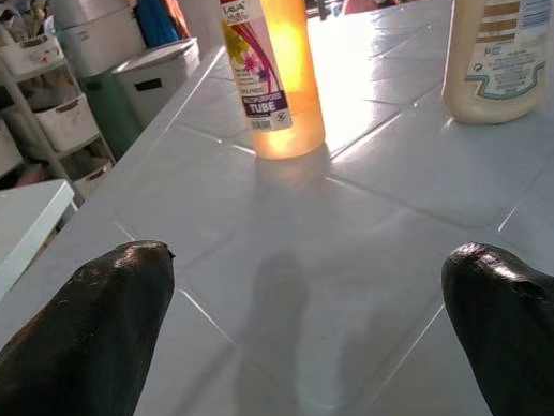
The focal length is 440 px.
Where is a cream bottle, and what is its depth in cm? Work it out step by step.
Pixel: (498, 48)
Edge pixels: (447, 49), (547, 56)
Apparent size = √((547 - 447)² + (56 - 49)²) = 100 px
True size ≈ 5.8 cm
Depth = focal length × true size / apparent size = 440 × 5.8 / 100 = 25.5 cm
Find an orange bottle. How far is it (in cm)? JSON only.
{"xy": [280, 71], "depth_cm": 27.3}
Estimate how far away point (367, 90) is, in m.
0.400
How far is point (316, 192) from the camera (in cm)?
26.7
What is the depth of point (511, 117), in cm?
27.9
